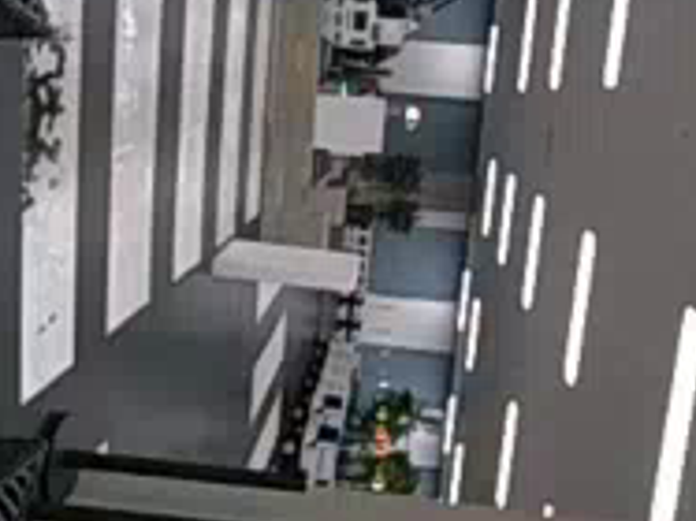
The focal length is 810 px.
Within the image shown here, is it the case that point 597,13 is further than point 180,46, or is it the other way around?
point 597,13

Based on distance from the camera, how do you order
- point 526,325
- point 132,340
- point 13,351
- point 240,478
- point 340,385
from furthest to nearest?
point 340,385 → point 526,325 → point 132,340 → point 240,478 → point 13,351

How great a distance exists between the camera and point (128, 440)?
367.1 centimetres

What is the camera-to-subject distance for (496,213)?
11.639m

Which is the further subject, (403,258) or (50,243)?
(403,258)

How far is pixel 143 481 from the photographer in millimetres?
3065

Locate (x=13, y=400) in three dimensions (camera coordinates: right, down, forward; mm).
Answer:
(-1030, 429, 2464)

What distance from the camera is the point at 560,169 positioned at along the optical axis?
782.4cm

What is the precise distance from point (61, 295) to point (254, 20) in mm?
3321

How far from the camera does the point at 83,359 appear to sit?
9.876 feet

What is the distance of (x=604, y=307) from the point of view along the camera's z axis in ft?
19.138

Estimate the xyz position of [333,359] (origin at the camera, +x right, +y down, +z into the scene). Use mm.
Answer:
(-246, 1534, 12675)

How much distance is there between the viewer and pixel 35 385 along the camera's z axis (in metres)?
2.615

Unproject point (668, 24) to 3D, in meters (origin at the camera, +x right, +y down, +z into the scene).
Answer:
(1.984, -1.473, 5.000)

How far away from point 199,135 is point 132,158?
110.2 cm

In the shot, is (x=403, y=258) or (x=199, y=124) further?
(x=403, y=258)

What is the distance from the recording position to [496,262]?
11117mm

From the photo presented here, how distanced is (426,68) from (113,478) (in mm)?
11127

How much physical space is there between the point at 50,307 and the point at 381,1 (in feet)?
24.737

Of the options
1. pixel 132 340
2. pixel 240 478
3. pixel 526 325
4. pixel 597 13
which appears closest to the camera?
pixel 240 478

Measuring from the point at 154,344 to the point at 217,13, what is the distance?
1896 mm

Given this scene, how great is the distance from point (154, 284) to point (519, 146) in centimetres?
718.1

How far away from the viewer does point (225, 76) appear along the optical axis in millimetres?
4842
